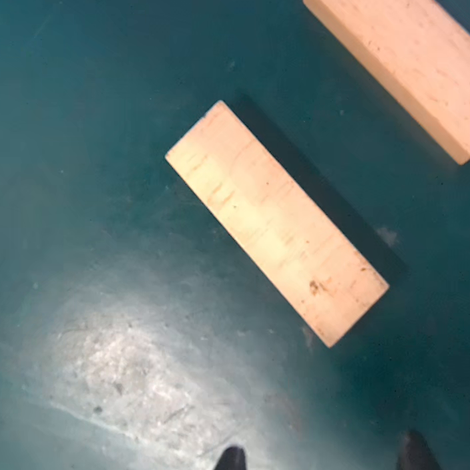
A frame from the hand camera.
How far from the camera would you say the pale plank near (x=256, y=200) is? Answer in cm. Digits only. 14.0
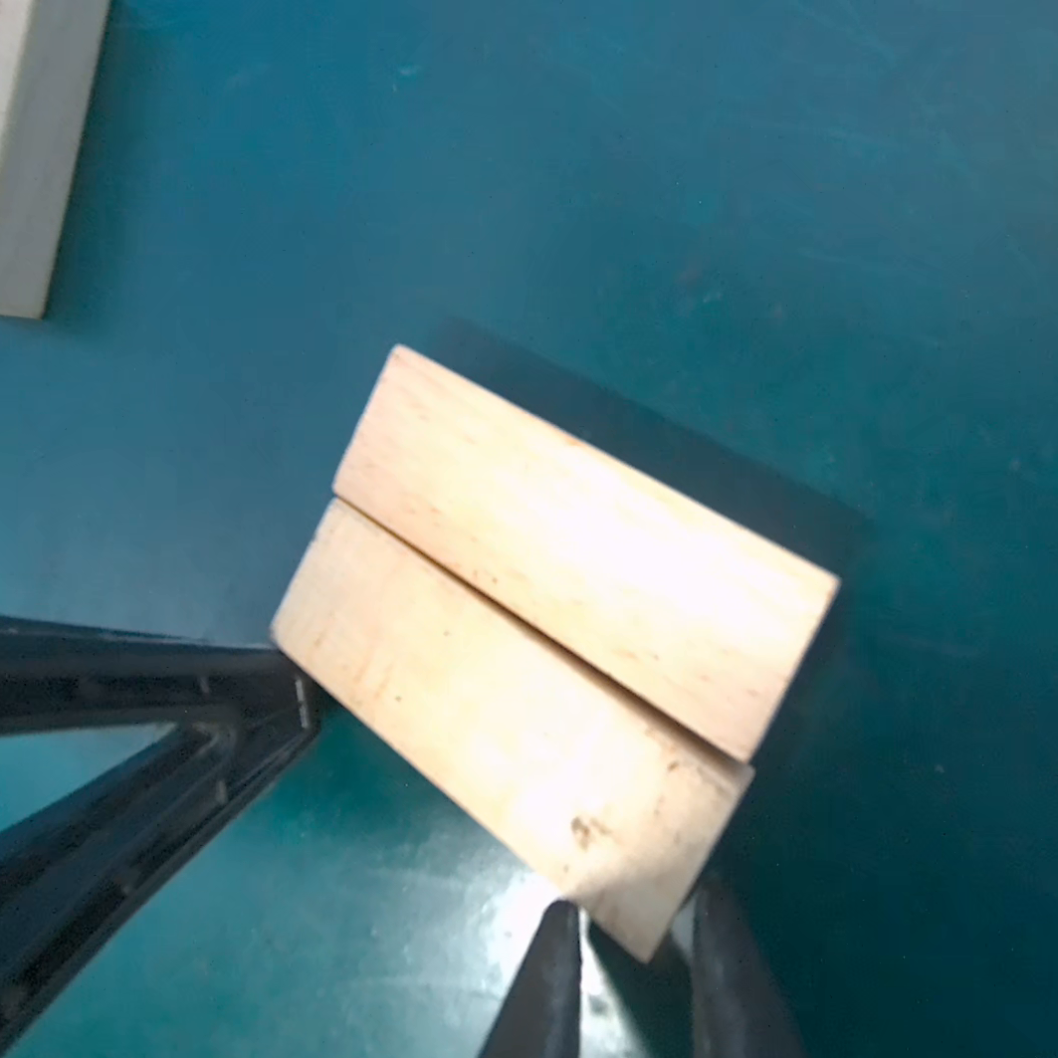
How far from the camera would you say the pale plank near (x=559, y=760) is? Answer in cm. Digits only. 9.0
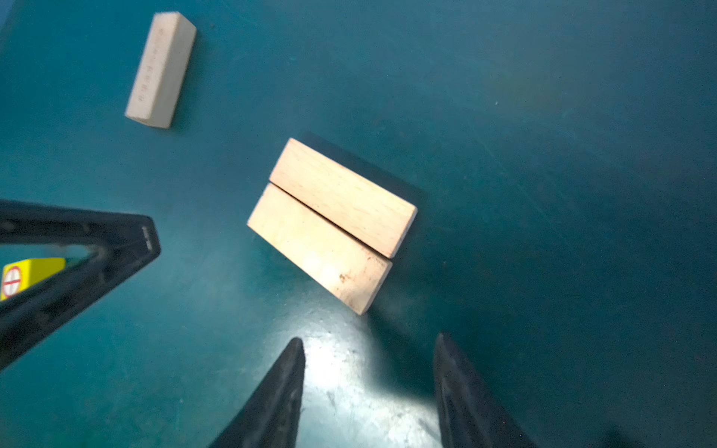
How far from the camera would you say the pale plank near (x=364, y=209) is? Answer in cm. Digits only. 11.8
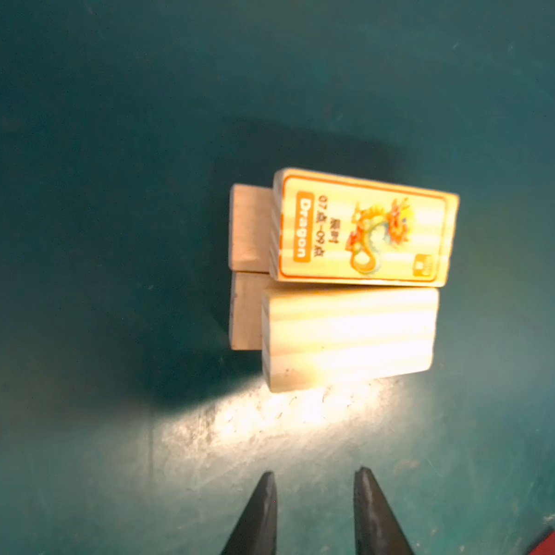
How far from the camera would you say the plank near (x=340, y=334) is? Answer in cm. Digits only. 10.1
